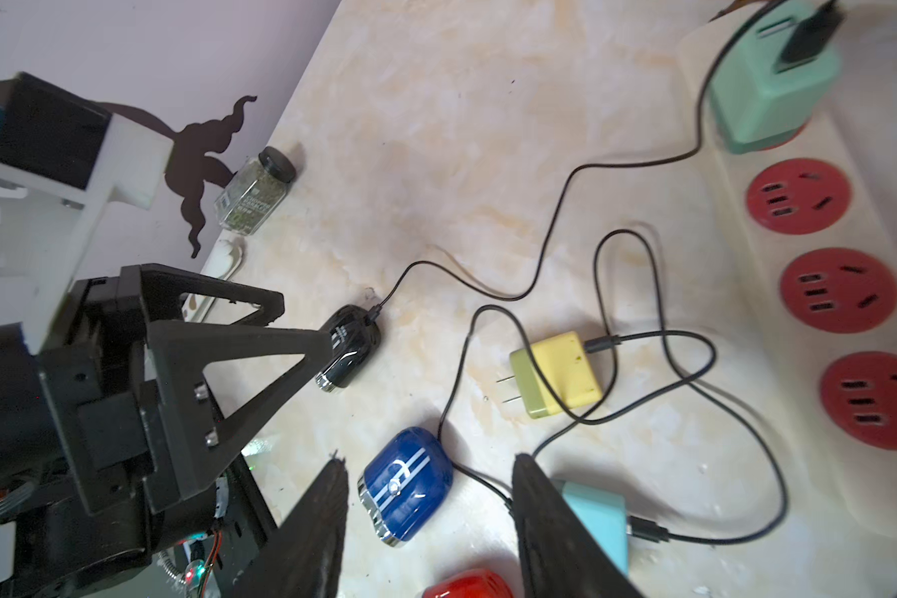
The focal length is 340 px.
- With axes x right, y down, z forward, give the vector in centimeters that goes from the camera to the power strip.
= (18.3, 1.1, 15.6)
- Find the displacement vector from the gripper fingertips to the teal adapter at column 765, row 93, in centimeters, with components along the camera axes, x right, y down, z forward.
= (14.2, -12.6, 4.8)
